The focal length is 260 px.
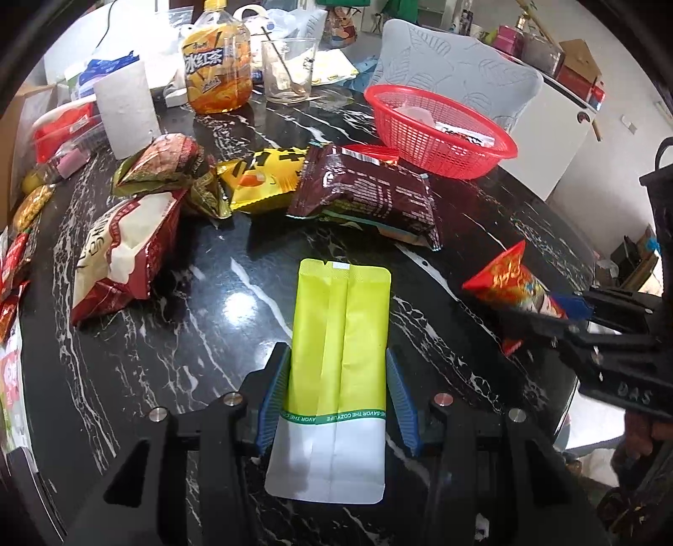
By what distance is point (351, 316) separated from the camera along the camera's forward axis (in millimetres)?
127

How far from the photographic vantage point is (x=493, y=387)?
0.124 meters

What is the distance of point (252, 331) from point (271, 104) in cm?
35.3

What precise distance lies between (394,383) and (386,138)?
227 millimetres

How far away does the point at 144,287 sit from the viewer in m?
0.107

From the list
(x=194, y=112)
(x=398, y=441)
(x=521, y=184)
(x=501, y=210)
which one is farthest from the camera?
(x=194, y=112)

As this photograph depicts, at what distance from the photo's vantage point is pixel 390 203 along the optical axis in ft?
0.484

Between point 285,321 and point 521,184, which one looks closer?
point 285,321

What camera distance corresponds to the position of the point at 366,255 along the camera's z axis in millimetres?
166

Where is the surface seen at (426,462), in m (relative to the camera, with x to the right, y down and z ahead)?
(0.046, 0.089, 0.101)

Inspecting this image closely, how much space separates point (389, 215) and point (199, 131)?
0.284m

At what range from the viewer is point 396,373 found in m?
0.098

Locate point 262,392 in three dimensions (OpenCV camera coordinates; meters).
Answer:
(-0.026, 0.038, 0.082)

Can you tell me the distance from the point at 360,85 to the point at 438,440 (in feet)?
5.896

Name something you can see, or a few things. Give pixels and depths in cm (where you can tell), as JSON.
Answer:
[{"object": "yellow packet", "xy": [260, 176], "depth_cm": 15.5}, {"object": "brown packet", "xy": [370, 193], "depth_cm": 14.3}, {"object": "paper roll", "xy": [126, 113]}, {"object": "red-and-white bag", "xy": [126, 248], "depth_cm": 11.0}, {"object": "spoon", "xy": [297, 87], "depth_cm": 30.0}, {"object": "black marble table", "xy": [189, 336], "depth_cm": 12.5}]

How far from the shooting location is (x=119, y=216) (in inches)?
4.40

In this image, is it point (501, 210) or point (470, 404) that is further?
point (501, 210)

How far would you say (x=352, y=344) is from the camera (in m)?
0.120
